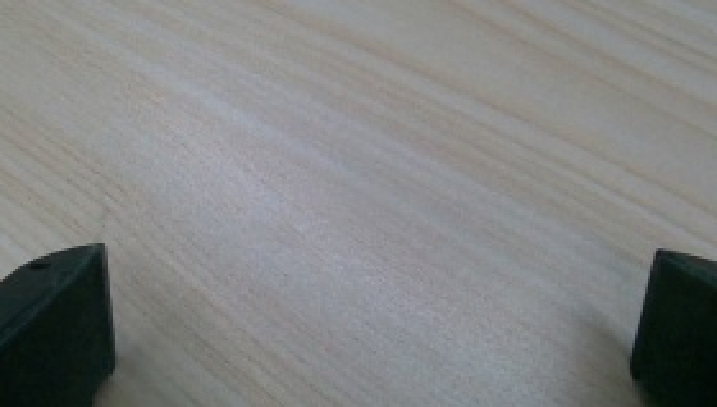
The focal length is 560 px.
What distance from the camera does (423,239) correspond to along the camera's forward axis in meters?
0.109

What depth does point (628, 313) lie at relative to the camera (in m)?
0.104

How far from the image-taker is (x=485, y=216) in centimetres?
11.2

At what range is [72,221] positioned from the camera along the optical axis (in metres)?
0.106

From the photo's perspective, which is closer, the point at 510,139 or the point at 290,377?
the point at 290,377

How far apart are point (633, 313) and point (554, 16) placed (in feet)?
0.247

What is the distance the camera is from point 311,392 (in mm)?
93

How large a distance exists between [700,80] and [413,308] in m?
0.088

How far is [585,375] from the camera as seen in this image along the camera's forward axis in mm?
98

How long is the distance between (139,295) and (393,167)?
0.184 ft

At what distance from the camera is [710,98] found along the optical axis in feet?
0.428

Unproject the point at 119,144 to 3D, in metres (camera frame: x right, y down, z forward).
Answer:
(-0.051, -0.013, 0.115)

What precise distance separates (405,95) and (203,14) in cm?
5.4

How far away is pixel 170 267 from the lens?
10.3 centimetres

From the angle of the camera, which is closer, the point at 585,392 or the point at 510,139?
the point at 585,392

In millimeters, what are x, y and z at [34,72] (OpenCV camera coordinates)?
(-75, -30, 124)

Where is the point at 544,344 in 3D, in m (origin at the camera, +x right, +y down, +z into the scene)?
(0.033, 0.025, 0.100)

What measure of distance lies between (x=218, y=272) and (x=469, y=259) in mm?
48

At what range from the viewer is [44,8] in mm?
134

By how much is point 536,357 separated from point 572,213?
31mm

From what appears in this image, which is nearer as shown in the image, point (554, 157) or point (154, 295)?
point (154, 295)
